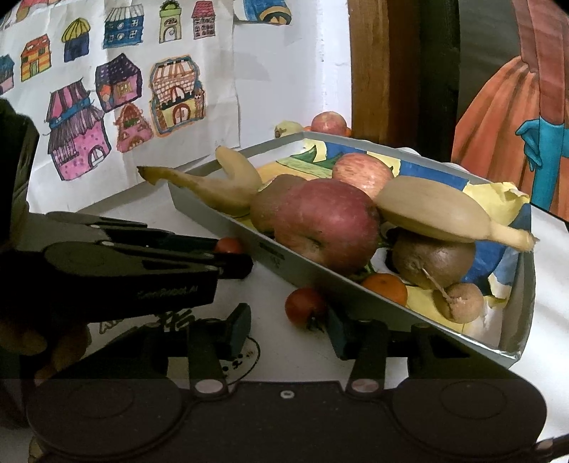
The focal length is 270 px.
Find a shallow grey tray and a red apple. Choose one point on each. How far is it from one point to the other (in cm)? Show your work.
Shallow grey tray: pixel (301, 272), depth ≈ 16.8 cm
Red apple: pixel (326, 220), depth ≈ 15.2 cm
Gap in the image plane ≈ 3.4 cm
Depth gap = 16.8 - 15.2 = 1.6 cm
Distance = √(gap in the image plane² + depth gap²) = √(3.4² + 1.6²) = 3.8 cm
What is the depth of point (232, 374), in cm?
13.8
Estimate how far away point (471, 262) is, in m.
0.15
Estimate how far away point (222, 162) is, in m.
0.30
